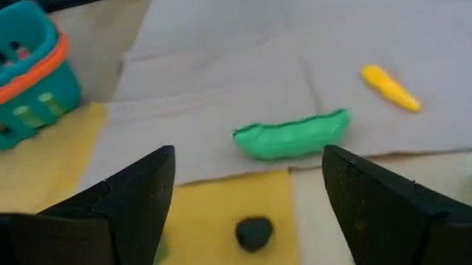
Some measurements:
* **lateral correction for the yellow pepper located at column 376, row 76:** right: 13 cm
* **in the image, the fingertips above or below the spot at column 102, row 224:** above
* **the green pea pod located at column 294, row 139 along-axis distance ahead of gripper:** 11 cm
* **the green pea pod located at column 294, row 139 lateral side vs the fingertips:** right
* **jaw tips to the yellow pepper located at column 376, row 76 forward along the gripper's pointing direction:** 18 cm
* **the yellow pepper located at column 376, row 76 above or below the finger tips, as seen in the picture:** above
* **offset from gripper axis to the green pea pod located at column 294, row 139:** right: 4 cm, then down: 4 cm
